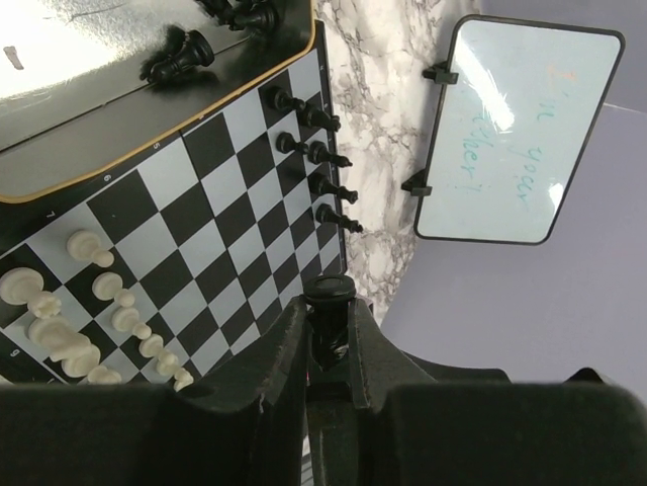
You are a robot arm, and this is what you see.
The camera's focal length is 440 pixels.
What is the distance between the camera and the spot at pixel (468, 255)? In inches, please. Roughly is fine.
30
Who's closer to the camera, the spot at pixel (559, 71) or the spot at pixel (487, 187)?
spot at pixel (559, 71)
Is the spot at pixel (461, 98) less than 10 in from the camera?
No
Camera distance of the spot at pixel (239, 327)? In inches, please. Roughly is fine.
15
